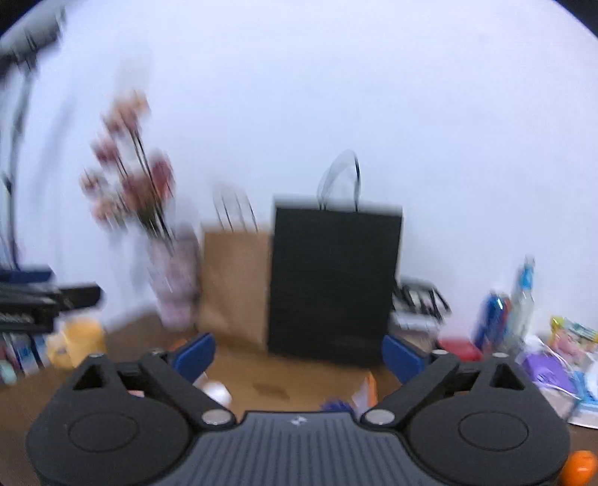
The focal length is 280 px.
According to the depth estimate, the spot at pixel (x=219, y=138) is 62.6 cm from the camera.
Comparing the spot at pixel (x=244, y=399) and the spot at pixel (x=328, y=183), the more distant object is the spot at pixel (x=328, y=183).
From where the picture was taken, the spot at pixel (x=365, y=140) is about 54.6 cm away.
